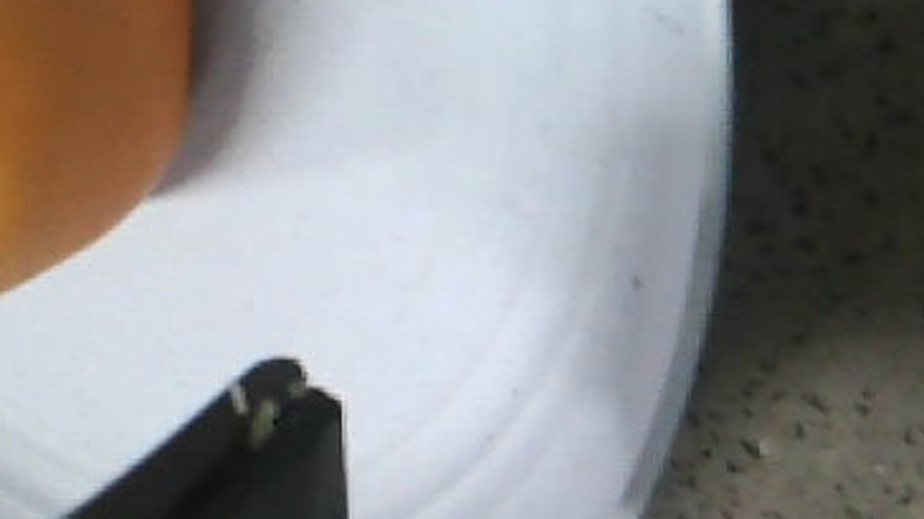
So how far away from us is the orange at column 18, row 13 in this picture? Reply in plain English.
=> The orange at column 18, row 13 sits about 141 mm away.
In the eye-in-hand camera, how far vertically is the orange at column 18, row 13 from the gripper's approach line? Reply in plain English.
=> I'd say 30 mm up.
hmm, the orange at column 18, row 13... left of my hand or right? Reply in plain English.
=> The orange at column 18, row 13? left.
